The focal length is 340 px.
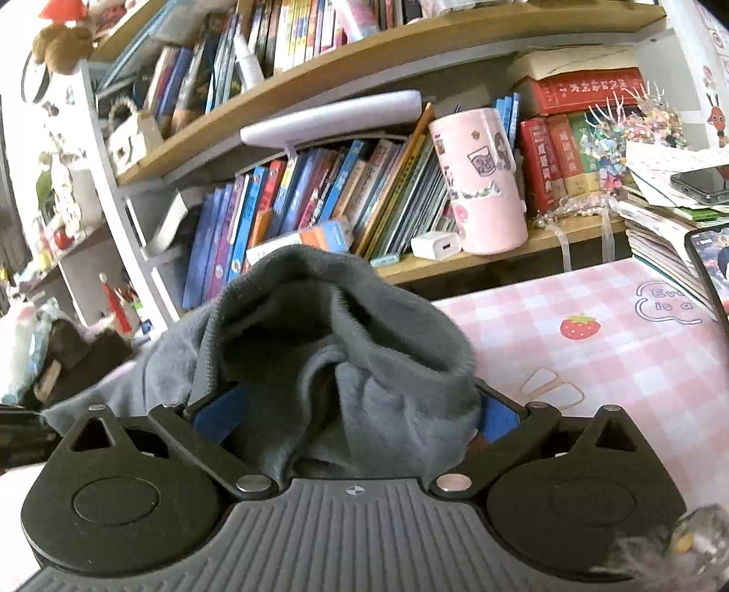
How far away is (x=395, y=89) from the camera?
0.439 meters

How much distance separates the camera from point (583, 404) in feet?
0.569

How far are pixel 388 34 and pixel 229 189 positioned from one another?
1.110 feet

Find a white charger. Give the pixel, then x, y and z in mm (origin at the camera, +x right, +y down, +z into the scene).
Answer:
[438, 246], at (103, -68, 394)

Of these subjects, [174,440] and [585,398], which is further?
[585,398]

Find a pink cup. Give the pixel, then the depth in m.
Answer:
[479, 182], 0.330 m

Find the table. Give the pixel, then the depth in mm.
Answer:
(592, 355), 208 mm

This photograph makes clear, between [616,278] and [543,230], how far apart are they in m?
0.116

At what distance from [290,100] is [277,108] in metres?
0.028

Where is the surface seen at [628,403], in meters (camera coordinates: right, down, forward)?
(0.174, 0.063, 0.154)

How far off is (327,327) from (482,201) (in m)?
0.280

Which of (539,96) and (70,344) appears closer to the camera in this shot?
(539,96)

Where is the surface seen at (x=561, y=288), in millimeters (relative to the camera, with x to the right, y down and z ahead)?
(223, -16, 314)

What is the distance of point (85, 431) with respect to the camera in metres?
0.060

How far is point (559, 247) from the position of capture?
0.381 metres

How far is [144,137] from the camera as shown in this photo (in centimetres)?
42.2

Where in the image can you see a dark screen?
(711, 255)

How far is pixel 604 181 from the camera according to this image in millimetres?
344

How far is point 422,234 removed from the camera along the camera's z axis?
44.1cm

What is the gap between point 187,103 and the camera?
440 millimetres

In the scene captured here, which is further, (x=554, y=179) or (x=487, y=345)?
(x=554, y=179)
